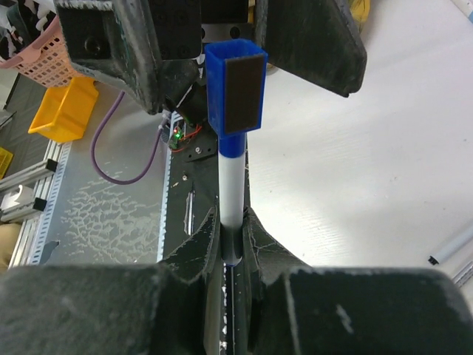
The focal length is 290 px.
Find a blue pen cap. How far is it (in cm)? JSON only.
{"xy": [235, 63], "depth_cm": 6.7}
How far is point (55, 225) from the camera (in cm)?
63.9
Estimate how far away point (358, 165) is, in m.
0.365
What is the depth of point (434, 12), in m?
0.395
